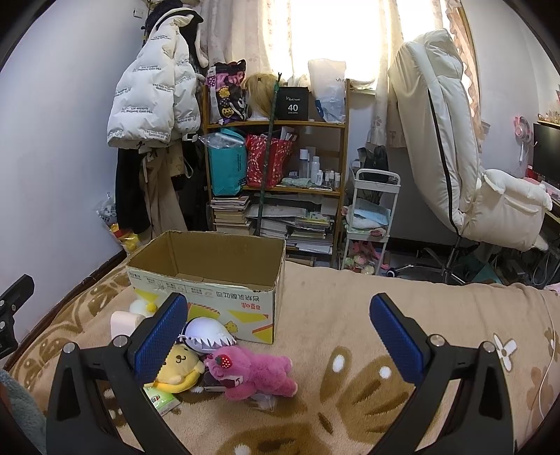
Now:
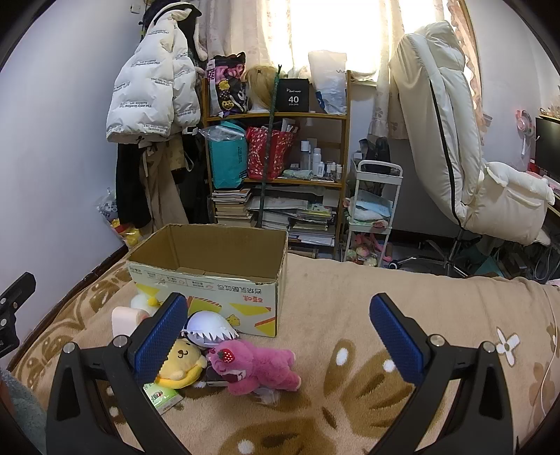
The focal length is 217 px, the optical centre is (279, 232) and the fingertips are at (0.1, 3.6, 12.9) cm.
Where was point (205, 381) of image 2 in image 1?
[202, 386]
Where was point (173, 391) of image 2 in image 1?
[170, 395]
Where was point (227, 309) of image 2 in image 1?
[225, 316]
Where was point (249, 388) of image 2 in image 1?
[246, 393]
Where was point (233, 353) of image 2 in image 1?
[231, 359]
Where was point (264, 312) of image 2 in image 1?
[261, 319]
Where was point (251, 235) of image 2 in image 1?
[250, 243]
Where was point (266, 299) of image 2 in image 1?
[263, 306]
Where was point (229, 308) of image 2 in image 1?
[227, 315]
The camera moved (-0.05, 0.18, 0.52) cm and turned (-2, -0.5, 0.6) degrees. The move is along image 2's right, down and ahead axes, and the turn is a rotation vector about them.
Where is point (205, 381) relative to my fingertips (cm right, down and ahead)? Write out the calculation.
In image 1: (202, 386)
Lens distortion: too large to triangulate
Estimated depth ~ 23.0 cm
Right of the camera ~ -10.0 cm
Down from the camera ~ 20.3 cm
Offset = (right, down, depth) - fingertips = (-10.0, 20.3, 23.0) - (0.1, 3.6, 12.9) = (-10.1, 16.7, 10.1) cm
Is that point where the fingertips would close? no
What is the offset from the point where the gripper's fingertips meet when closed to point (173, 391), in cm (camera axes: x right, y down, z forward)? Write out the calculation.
In image 1: (170, 395)
Lens distortion: too large to triangulate
Estimated depth ~ 19.2 cm
Right of the camera ~ -13.3 cm
Down from the camera ~ 20.0 cm
Offset = (right, down, depth) - fingertips = (-13.3, 20.0, 19.2) - (0.1, 3.6, 12.9) = (-13.4, 16.4, 6.3) cm
Is that point where the fingertips would close? no
